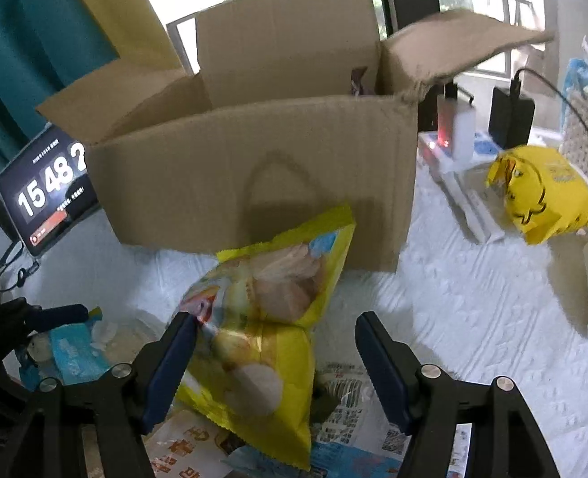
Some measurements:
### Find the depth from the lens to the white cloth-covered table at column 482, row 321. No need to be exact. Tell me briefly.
15 centimeters.

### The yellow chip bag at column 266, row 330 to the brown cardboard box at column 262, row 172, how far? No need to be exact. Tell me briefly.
Straight line: 9 centimeters.

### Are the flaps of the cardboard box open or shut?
The flaps of the cardboard box are open.

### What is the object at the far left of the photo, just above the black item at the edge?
It is a dark digital display showing white numerals.

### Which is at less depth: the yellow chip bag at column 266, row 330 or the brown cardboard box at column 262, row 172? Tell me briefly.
Should be the yellow chip bag.

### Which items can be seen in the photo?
The photo shows a cardboard box, several crinkled packets, a digital display, a patterned cloth, a teal fabric and the dark jaws of a gripper.

